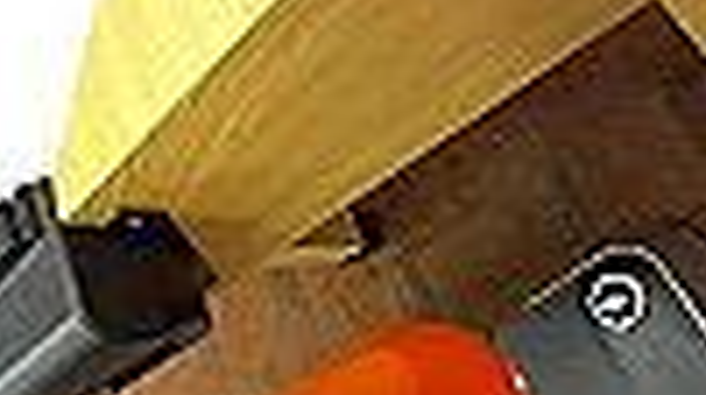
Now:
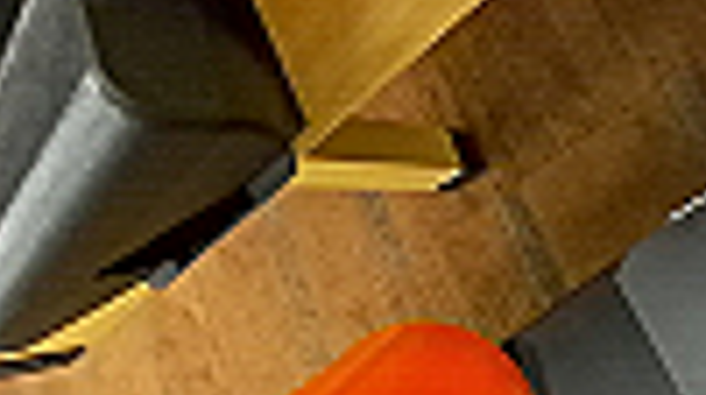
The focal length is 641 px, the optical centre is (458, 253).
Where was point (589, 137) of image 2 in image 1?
[472, 218]
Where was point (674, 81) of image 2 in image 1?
[539, 174]
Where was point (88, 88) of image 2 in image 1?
[70, 321]
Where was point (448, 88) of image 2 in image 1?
hidden
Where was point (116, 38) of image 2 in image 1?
[94, 288]
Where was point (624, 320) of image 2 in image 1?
hidden
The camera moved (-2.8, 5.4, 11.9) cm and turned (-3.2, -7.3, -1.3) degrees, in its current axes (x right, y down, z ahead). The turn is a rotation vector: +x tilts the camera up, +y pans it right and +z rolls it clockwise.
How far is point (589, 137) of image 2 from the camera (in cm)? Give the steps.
Same point in image 1: (472, 218)
Lens distortion: small
With the camera's turn undone = (472, 218) rotated by (3.2, 7.3, 1.3) degrees = (556, 183)
Disparity in y = 183 - 137 = 46 px
Pixels from centre = 183 - 253 = -70 px
Depth = (focal length * move down - pixels from centre * move ahead) / disparity = (641 * 5.4 - (-70) * 11.9) / 46 = (3461.4 - (-833)) / 46 = 4294.4 / 46 = 93.4 cm
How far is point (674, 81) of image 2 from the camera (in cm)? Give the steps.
Same point in image 1: (539, 174)
Lens distortion: small
With the camera's turn undone = (539, 174) rotated by (3.2, 7.3, 1.3) degrees = (627, 138)
Disparity in y = 138 - 81 = 57 px
Pixels from centre = 138 - 253 = -115 px
Depth = (focal length * move down - pixels from centre * move ahead) / disparity = (641 * 5.4 - (-115) * 11.9) / 57 = (3461.4 - (-1368.5)) / 57 = 4829.9 / 57 = 84.7 cm
